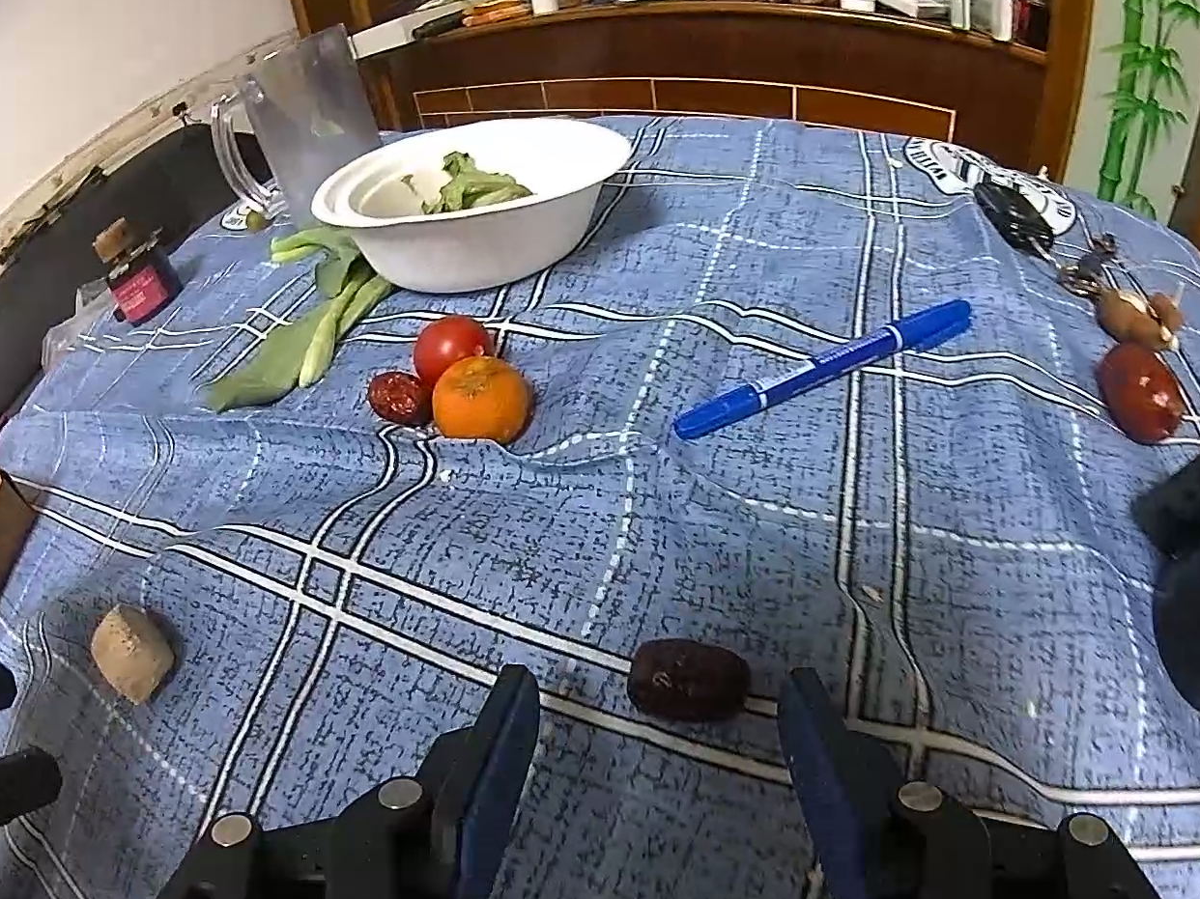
toward the blue pen at <824, 369>, the camera-relative depth direction for the dark brown date at <689, 681>: farther
In order to be centred horizontally, the blue pen at <824, 369> would have to be shifted to the left.
depth from camera, the dark brown date at <689, 681> vs the tomato at <452, 348>: closer
In this photo, the way the dark brown date at <689, 681> must go, left or right, to reach the tomato at <452, 348> is left.
